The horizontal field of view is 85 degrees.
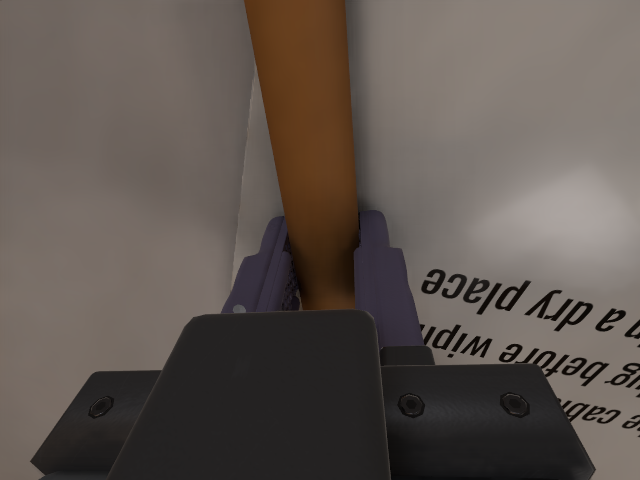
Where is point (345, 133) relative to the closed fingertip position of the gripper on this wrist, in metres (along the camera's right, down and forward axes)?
(0.004, -0.033, -0.048)

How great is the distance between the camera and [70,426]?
6.8 cm

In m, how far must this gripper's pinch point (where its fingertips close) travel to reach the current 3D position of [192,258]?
0.070

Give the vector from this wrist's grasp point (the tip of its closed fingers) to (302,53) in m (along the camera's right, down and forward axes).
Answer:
(-0.008, -0.050, -0.065)

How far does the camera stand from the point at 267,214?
0.153 metres

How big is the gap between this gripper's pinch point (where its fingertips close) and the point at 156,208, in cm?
7.9

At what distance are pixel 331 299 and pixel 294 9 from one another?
0.098m

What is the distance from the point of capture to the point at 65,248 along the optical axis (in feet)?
0.579

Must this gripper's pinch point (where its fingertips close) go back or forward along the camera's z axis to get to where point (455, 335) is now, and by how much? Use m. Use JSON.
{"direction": "forward", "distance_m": 0.028}

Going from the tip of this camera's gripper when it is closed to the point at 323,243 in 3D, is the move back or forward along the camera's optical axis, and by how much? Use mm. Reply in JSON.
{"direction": "back", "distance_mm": 32}

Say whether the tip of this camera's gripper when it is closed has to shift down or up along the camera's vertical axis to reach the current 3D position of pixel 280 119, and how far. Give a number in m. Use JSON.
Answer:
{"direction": "up", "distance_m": 0.036}

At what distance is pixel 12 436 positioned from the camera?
29.1cm

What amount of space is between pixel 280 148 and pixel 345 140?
2.1cm

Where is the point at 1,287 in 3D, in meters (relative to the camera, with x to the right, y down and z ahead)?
(-0.176, 0.026, 0.195)

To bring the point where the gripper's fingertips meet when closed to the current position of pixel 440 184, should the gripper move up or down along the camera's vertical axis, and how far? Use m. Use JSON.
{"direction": "up", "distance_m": 0.022}

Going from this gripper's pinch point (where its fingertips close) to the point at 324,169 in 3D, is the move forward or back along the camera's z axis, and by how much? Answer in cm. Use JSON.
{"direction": "back", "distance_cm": 4.7}

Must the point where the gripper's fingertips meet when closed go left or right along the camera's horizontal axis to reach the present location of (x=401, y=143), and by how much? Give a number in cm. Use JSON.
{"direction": "right", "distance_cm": 2.7}

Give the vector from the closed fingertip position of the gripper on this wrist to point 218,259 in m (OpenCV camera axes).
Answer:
(-0.054, 0.010, 0.015)

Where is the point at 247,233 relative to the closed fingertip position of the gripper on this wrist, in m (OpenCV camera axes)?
(-0.037, -0.003, 0.001)

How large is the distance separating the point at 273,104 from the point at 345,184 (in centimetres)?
3.4
